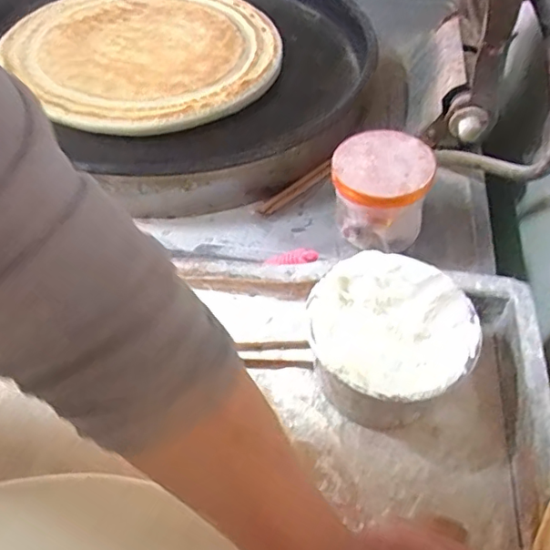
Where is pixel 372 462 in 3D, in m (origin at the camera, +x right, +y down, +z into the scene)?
(0.078, 0.149, 0.440)

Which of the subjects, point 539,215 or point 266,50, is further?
point 266,50

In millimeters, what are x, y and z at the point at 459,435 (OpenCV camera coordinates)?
(150, 131, 450)

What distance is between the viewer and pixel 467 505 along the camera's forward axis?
41.5 cm

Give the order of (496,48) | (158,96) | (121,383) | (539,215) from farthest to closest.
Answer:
1. (158,96)
2. (539,215)
3. (496,48)
4. (121,383)

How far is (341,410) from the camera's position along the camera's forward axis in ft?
1.518

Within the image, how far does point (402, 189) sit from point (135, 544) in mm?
361

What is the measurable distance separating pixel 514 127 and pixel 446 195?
287 mm

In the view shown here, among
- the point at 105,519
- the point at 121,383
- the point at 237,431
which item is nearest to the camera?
the point at 121,383

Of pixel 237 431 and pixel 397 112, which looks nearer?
pixel 237 431

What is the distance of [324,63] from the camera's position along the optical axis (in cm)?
75.7

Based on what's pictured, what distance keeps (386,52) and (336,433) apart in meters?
0.610

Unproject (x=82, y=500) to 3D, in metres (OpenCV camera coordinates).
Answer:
(-0.143, 0.167, 0.409)

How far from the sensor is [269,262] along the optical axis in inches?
21.25

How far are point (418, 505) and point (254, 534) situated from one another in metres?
0.148

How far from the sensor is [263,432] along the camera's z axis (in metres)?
0.330

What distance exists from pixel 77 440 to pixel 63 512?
6.3cm

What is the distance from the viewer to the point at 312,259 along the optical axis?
1.726ft

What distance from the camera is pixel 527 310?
47.7cm

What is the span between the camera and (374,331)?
451 mm

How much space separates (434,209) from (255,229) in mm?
210

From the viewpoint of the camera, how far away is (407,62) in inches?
30.90

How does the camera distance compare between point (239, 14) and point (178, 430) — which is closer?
point (178, 430)
